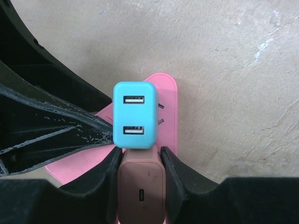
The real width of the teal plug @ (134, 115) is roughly 2.6 cm.
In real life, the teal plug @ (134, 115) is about 3.9 cm long.
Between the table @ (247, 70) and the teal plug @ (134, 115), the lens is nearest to the teal plug.
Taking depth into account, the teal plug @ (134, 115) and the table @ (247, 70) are 11.4 cm apart.
